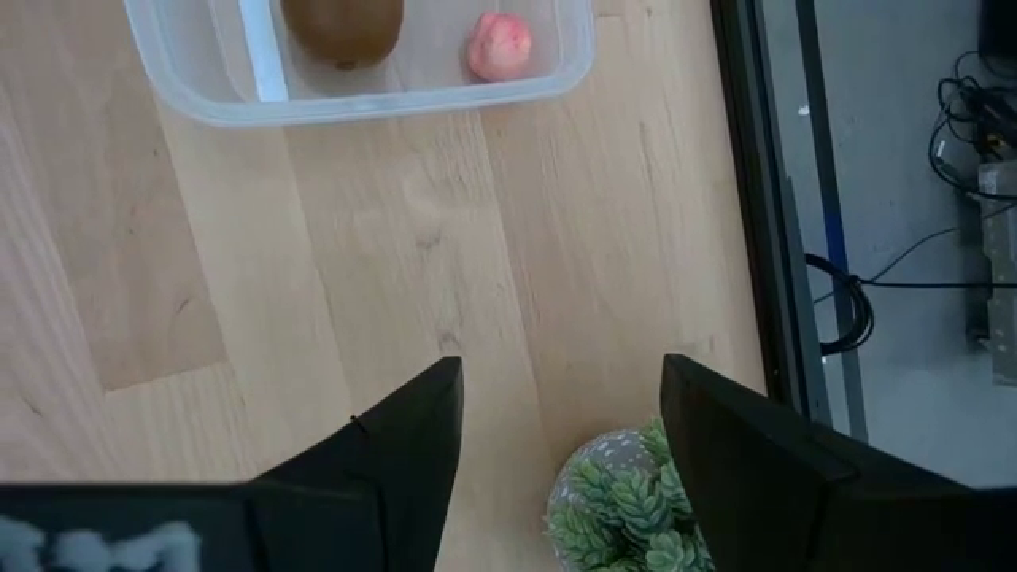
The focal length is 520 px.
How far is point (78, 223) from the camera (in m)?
0.205
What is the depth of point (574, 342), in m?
0.284
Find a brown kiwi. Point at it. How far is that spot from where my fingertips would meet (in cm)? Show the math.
Where the fingertips would meet: pixel (561, 377), depth ≈ 10.9 cm
Brown kiwi: pixel (344, 30), depth ≈ 19.8 cm
Ahead = object depth - fingertip depth = 19.8 - 10.9 = 8.9 cm
Right of the fingertips ≈ -7.6 cm
Down from the fingertips ≈ -11.9 cm
Straight-line distance = √(ahead² + right² + down²) = √(8.9² + (-7.6)² + (-11.9)²) = 16.7 cm
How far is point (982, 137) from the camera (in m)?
1.654
